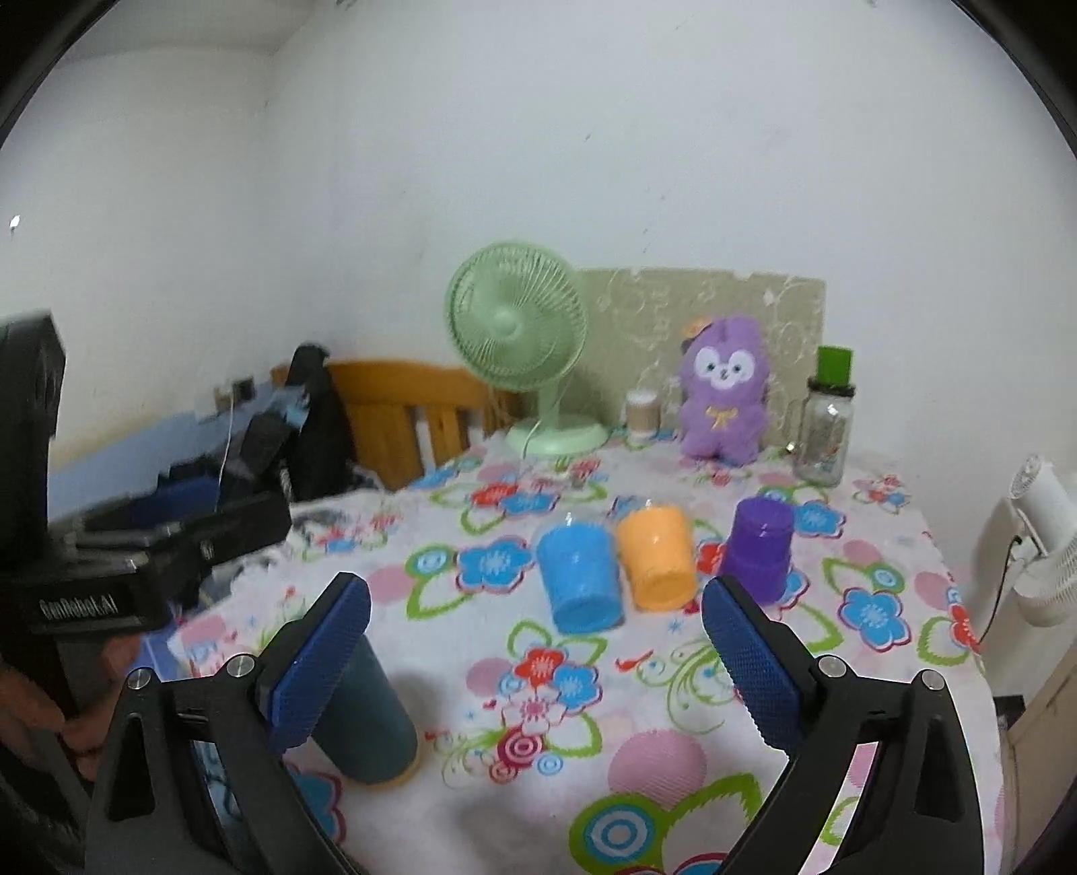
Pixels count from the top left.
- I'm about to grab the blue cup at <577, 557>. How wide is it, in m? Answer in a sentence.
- To fit around the blue cup at <577, 557>, the fingers should spread 0.057 metres.
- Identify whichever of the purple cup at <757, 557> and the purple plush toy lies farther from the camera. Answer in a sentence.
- Of the purple cup at <757, 557> and the purple plush toy, the more distant from the viewpoint is the purple plush toy.
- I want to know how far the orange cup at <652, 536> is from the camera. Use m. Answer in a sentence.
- Relative to the camera, the orange cup at <652, 536> sits at a depth of 0.326 metres.
